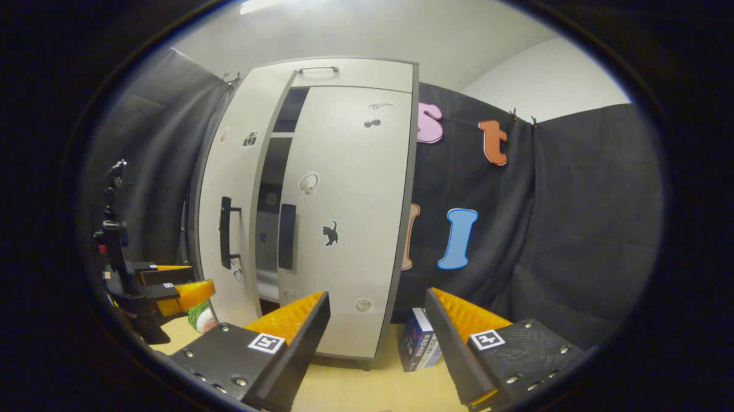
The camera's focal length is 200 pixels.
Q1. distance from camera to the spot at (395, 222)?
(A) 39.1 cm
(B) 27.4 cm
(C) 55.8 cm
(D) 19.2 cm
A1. (A) 39.1 cm

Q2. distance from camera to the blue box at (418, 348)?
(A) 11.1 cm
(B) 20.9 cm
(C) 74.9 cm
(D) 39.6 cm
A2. (D) 39.6 cm

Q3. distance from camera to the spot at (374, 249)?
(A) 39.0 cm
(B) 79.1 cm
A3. (A) 39.0 cm

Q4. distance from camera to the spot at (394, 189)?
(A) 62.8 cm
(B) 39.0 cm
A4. (B) 39.0 cm

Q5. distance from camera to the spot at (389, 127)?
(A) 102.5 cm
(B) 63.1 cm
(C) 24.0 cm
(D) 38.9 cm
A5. (D) 38.9 cm

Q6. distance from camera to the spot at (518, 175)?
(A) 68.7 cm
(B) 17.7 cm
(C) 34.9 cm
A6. (A) 68.7 cm

